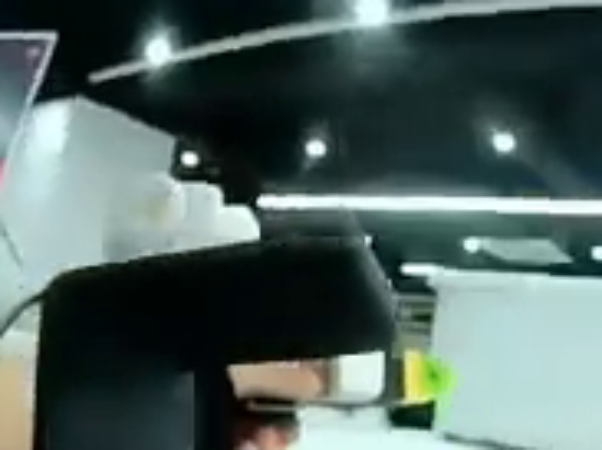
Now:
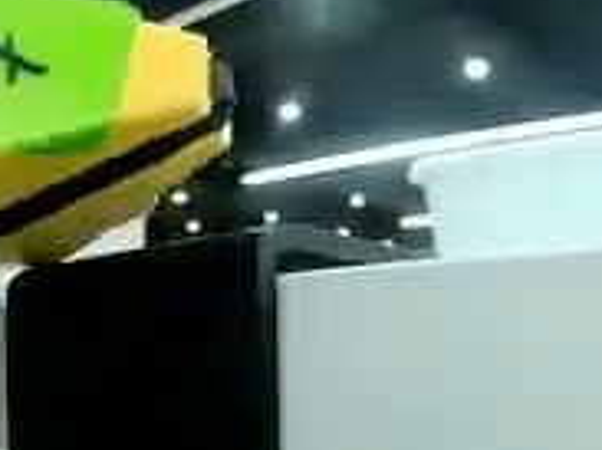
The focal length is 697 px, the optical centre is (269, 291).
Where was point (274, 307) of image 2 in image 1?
moved
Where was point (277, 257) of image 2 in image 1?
moved
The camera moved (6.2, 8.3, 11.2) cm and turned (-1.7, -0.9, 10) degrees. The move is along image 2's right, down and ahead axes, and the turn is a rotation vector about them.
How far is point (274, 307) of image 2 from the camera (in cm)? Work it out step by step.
In image 1: it moved, so can't triangulate
Depth: about 6.8 cm
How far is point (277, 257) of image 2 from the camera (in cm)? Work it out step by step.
In image 1: it moved, so can't triangulate
Depth: about 6.9 cm
